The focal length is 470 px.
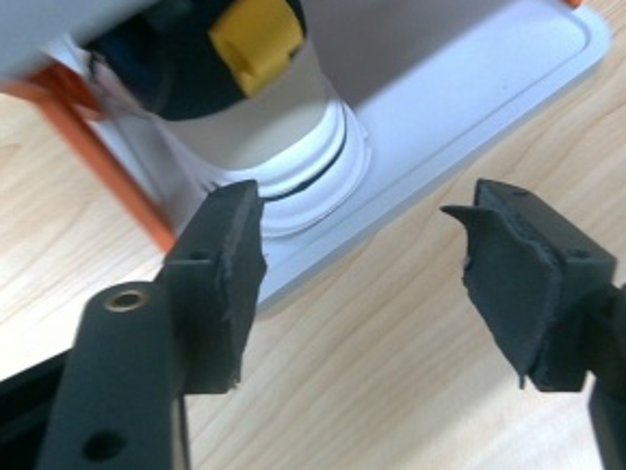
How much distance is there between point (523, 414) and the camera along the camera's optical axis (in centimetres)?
18.3

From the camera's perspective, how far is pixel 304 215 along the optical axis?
20.3cm

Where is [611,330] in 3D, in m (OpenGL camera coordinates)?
(0.048, -0.015, -0.073)

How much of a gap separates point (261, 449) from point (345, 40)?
208 millimetres

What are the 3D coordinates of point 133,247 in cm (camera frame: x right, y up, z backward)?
(-9.0, -0.6, -24.0)

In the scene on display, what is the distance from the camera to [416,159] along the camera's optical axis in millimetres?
224

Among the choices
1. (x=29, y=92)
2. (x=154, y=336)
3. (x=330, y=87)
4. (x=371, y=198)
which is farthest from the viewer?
(x=371, y=198)

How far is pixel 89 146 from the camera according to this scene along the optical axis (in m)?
0.179

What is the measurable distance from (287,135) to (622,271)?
0.506 ft

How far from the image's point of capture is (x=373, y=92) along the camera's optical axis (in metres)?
0.241

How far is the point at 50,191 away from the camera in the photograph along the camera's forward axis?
261 millimetres

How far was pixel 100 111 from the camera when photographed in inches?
10.11

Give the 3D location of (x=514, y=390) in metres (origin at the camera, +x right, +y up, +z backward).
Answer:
(0.082, -0.063, -0.187)

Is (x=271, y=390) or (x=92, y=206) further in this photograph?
(x=92, y=206)

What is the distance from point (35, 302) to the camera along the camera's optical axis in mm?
238

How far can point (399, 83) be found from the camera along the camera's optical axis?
24.0 cm

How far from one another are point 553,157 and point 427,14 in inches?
4.10

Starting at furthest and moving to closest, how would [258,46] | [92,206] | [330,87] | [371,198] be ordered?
[92,206] → [371,198] → [330,87] → [258,46]

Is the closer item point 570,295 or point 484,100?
point 570,295

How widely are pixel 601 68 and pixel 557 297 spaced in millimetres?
211

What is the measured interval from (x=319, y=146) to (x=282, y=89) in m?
0.030

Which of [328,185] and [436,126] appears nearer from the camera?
[328,185]
